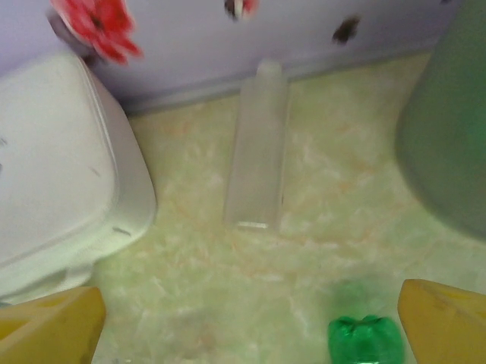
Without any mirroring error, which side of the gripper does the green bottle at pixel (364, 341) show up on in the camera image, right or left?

right

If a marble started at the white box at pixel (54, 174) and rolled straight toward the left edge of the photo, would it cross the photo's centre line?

no

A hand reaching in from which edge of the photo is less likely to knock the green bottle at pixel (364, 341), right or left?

left

